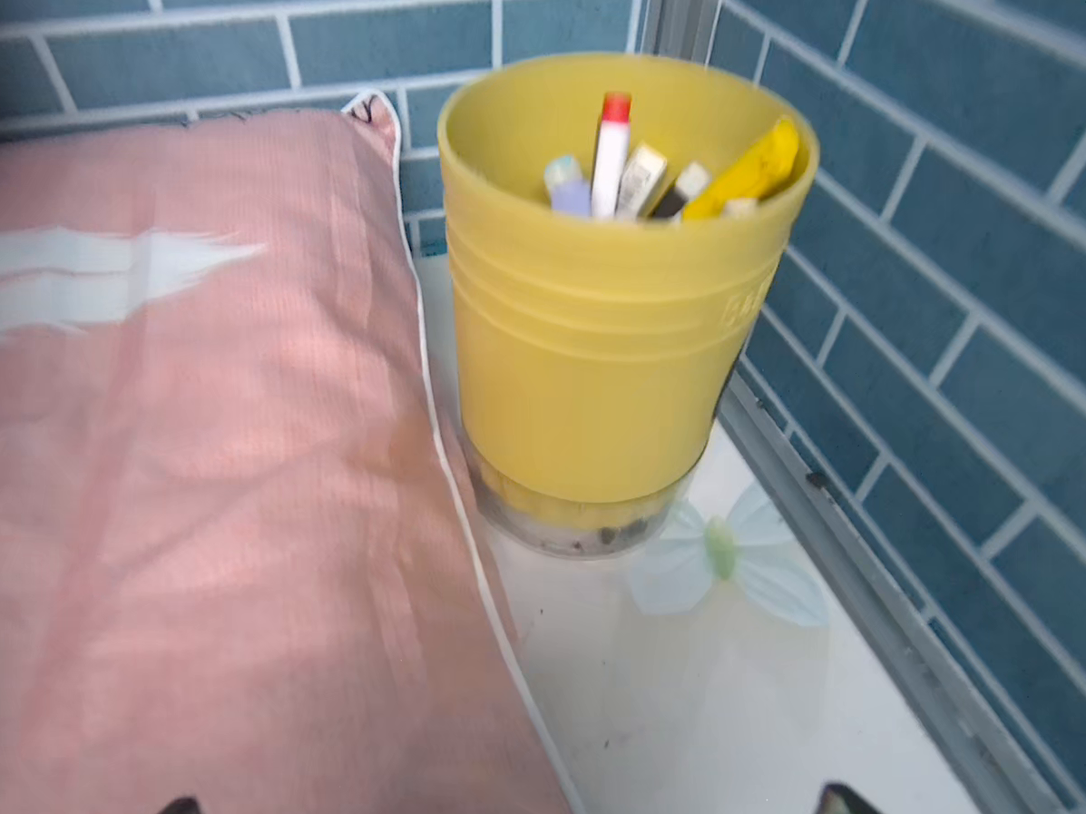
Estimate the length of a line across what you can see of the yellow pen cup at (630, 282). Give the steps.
Real span ≈ 10.2 cm
Edge pixels: (446, 210), (750, 330)
Span in the image = √((750 - 446)² + (330 - 210)²) = 327 px
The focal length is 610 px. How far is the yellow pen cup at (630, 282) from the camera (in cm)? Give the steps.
Distance = focal length × real span / span in the image = 610 × 10.2 / 327 = 19.0 cm
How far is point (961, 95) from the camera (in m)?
0.241
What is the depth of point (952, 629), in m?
0.300
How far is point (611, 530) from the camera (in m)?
0.261
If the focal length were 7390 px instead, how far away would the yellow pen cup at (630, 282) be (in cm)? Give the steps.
Distance = focal length × real span / span in the image = 7390 × 10.2 / 327 = 230.5 cm
